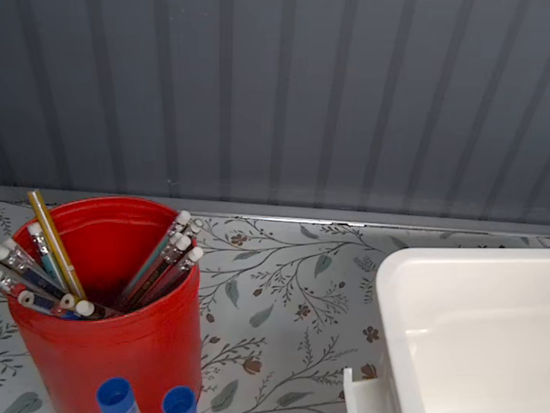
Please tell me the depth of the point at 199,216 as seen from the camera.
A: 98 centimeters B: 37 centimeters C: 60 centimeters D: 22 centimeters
C: 60 centimeters
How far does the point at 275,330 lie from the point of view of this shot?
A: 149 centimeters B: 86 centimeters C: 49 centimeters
C: 49 centimeters
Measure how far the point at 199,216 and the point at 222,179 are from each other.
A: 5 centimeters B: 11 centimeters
A: 5 centimeters
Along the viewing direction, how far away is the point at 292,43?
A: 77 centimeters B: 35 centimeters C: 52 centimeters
C: 52 centimeters
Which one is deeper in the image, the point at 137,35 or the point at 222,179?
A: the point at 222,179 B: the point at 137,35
A: the point at 222,179
